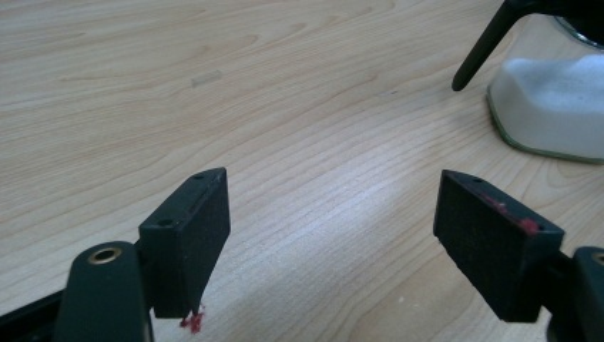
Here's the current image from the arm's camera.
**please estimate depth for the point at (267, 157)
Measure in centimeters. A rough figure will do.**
17

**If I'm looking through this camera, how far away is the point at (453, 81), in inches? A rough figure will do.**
8

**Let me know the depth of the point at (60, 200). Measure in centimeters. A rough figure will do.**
14

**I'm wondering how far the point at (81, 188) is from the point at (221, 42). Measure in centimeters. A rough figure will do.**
15

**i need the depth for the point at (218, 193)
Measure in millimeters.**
91

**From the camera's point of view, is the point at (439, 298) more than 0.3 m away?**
no

